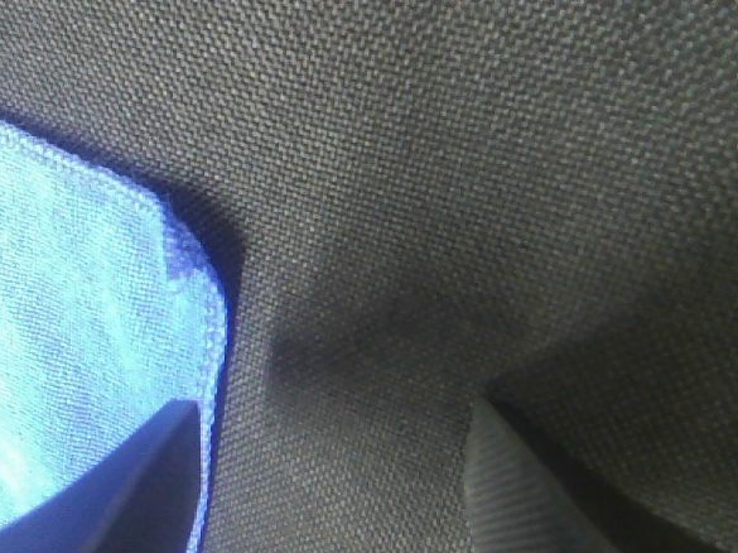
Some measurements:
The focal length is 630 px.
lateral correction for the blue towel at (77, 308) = Left 6 cm.
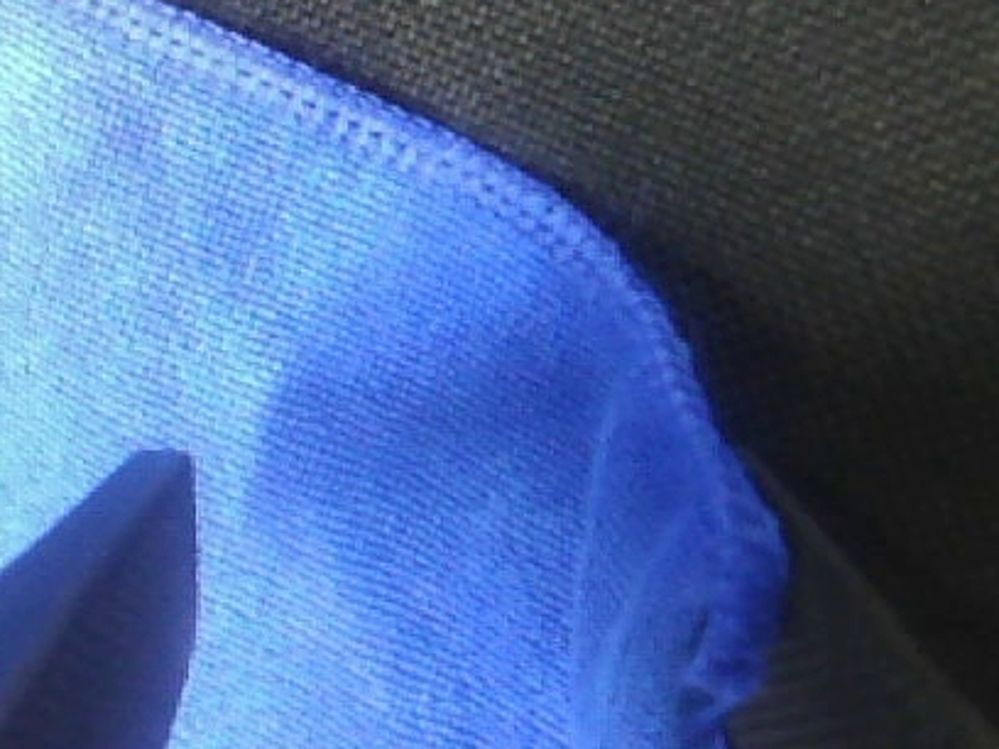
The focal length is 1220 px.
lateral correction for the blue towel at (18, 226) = Left 5 cm.
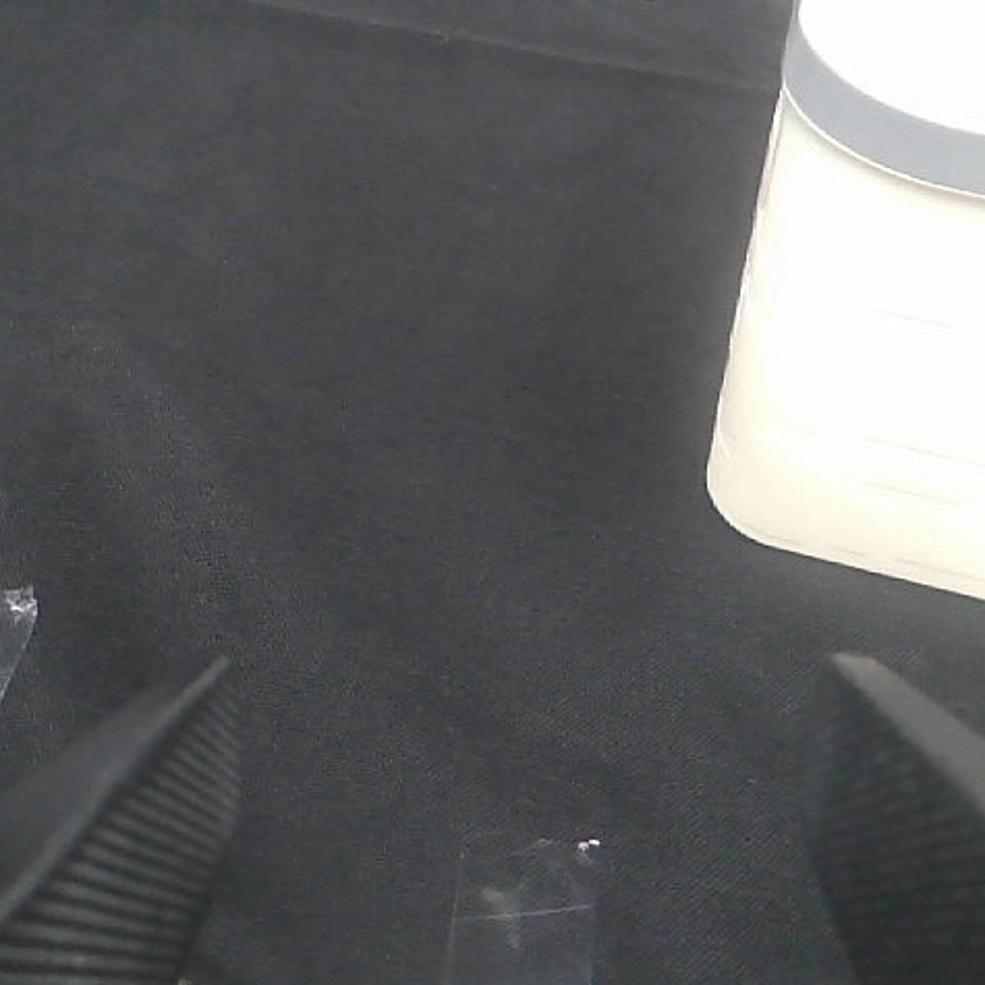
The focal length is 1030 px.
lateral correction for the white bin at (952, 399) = Right 14 cm.
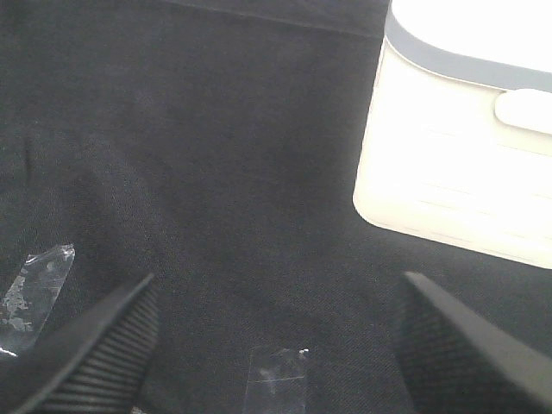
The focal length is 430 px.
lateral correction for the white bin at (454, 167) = Right 14 cm.
